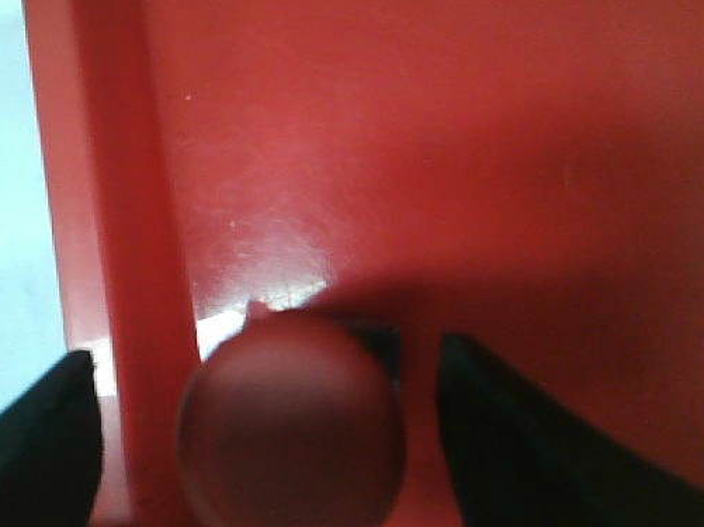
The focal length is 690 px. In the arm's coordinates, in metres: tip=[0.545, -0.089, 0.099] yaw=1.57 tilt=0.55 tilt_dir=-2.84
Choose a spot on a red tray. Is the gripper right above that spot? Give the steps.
Red tray: pixel (420, 107)
Where the gripper would land: (279, 396)
Gap right in the image ≈ 0.029 m
Gap up in the image ≈ 0.069 m
Image right, in the arm's axes = (cos(yaw), sin(yaw)) = (cos(1.57), sin(1.57)) = (0.001, 1.000)
Image up, in the arm's axes = (-sin(yaw), cos(yaw)) = (-1.000, 0.001)
Move = gap right × image right + gap up × image up = 0.029 × (0.001, 1.000) + 0.069 × (-1.000, 0.001) = (-0.069, 0.029) m
Goal = tip + move = (0.545, -0.089) + (-0.069, 0.029) = (0.476, -0.060) m
Length of the move = √((-0.069)² + 0.029²) = 0.075 m
Lined up (within 0.02 m)? 0.075 ≥ 0.02, so no
